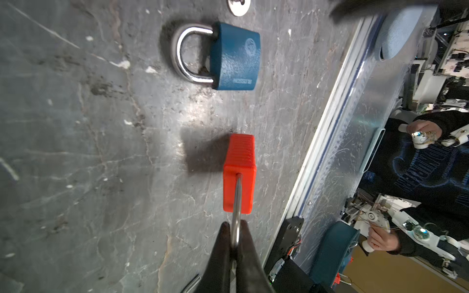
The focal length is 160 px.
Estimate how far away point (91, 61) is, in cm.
7.6
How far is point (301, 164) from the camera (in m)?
0.259
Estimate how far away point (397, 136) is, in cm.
72.0
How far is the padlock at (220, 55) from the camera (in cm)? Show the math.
Real span ≈ 6.0 cm
Endpoints: (171, 53), (260, 58)
Apparent span = √((260 - 171)² + (58 - 53)²) = 89 px
Distance from the camera = focal length · real span / apparent span = 160 · 6.0 / 89 = 10.8 cm
